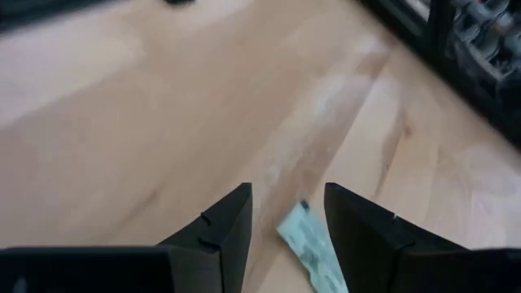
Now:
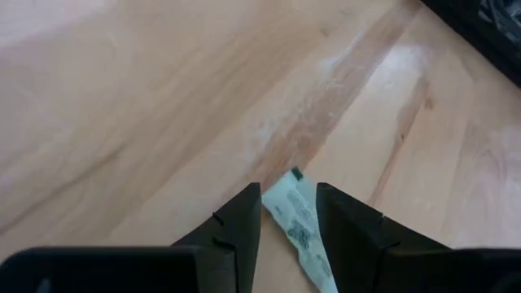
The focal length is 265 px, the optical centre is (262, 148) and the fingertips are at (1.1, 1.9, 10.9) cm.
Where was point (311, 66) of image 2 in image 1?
[309, 104]
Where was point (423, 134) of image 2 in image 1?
[404, 161]
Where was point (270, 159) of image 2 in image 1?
[282, 192]
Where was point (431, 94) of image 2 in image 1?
[409, 123]
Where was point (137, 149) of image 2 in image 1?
[172, 190]
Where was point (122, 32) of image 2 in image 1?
[152, 83]
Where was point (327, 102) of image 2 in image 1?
[324, 136]
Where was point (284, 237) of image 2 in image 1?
[297, 262]
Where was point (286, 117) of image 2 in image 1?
[292, 153]
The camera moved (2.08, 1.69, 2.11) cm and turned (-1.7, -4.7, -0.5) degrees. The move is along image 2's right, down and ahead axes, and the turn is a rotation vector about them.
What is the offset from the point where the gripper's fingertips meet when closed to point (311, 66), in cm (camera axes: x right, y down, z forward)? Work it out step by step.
In image 1: (309, 104)
Lens distortion: small
Corrected for the turn = (309, 104) rotated by (1.7, 4.7, 0.5) degrees = (333, 96)
Disparity in y = 96 - 66 = 30 px
Pixels from centre = 96 - 148 = -52 px
Depth = (focal length × move down - pixels from centre × move ahead) / disparity = (265 × 1.69 - (-52) × 2.11) / 30 = (447.85 - (-109.72)) / 30 = 557.57 / 30 = 18.6 cm
Right of the camera = (x - centre x) × depth / focal length = (311 - 262) × 18.6 / 265 = 3.4 cm
Down from the camera = (y - centre y) × depth / focal length = (66 - 148) × 18.6 / 265 = -5.8 cm
From the fingertips = (right, down, depth) - fingertips = (3.4, -5.8, 18.6) - (1.1, 1.9, 10.9) = (2.3, -7.7, 7.7) cm
If I closed now, would that point be between the fingertips? no
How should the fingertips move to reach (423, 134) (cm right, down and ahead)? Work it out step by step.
In image 1: (404, 161)
Lens distortion: small
Corrected for the turn = (404, 161) rotated by (1.7, 4.7, 0.5) degrees = (433, 155)
Disparity in y = 155 - 134 = 21 px
Pixels from centre = 155 - 148 = 7 px
Depth = (focal length × move down - pixels from centre × move ahead) / disparity = (265 × 1.69 - 7 × 2.11) / 21 = (447.85 - 14.77) / 21 = 433.08 / 21 = 20.6 cm
Right of the camera ≈ 12.7 cm
Down from the camera ≈ -1.1 cm
From the fingertips = (right, down, depth) - fingertips = (12.7, -1.1, 20.6) - (1.1, 1.9, 10.9) = (11.6, -3.0, 9.7) cm
If I closed now, would that point be between the fingertips? no
